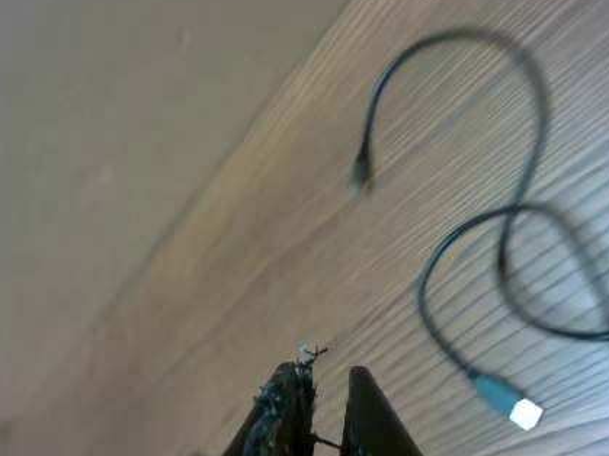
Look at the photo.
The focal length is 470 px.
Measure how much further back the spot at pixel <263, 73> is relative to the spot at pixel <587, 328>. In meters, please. 0.214 m
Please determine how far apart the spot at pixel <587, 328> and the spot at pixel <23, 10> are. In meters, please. 0.440 m
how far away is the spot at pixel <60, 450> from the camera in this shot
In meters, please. 0.846 m
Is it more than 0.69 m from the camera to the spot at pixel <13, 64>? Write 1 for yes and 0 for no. 0
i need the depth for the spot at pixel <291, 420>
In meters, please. 0.070 m
